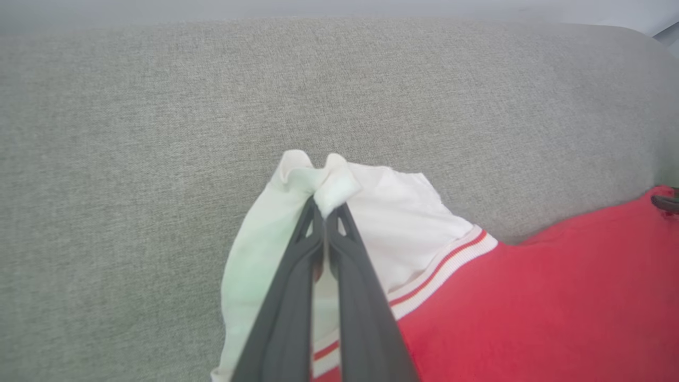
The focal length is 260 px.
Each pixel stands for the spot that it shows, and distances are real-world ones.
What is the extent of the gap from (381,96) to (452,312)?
0.158 metres

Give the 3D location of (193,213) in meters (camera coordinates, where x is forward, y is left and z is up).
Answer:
(0.147, 0.082, -0.017)

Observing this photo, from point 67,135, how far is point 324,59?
0.176 metres

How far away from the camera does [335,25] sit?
225 millimetres

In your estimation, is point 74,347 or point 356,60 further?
point 356,60

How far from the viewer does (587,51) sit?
0.996 feet

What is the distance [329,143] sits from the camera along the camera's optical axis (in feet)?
0.585

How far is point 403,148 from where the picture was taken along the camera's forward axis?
18.9 cm

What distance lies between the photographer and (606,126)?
25.5 centimetres

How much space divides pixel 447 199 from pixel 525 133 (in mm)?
110

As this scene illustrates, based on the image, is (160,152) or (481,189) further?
(481,189)

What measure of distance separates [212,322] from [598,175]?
0.329 metres

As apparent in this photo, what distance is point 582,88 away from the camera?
26.9 cm

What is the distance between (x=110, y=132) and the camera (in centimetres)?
15.3

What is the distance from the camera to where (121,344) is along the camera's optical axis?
0.402ft

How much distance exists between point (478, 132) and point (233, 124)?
0.617ft

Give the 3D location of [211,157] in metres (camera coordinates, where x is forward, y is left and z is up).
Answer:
(0.160, 0.078, 0.015)

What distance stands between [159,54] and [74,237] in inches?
5.11

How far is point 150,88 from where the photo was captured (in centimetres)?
16.8

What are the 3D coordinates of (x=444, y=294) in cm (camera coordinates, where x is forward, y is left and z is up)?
(15.8, -6.6, -6.9)

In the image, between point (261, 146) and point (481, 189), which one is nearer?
point (261, 146)
